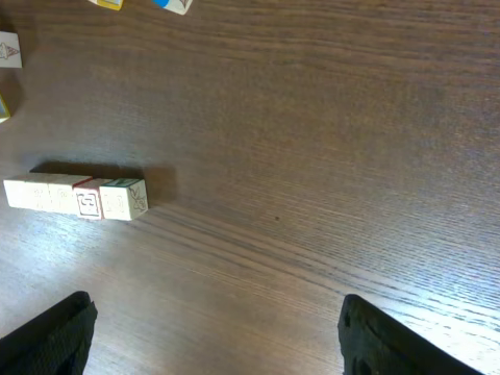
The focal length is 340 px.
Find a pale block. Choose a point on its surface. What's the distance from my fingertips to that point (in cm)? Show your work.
Where the fingertips would meet: at (214, 310), depth ~ 9.5 cm
Pale block: at (124, 191), depth ~ 28.7 cm
Ahead = object depth - fingertip depth = 28.7 - 9.5 = 19.2 cm
Right of the fingertips ~ -7.6 cm
Down from the fingertips ~ -3.1 cm
Total distance = sqrt(ahead**2 + right**2 + down**2) = sqrt(19.2**2 + (-7.6)**2 + (-3.1)**2) = 20.9 cm
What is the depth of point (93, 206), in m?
0.306
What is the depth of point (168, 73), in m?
0.274
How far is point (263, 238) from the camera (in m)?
0.285
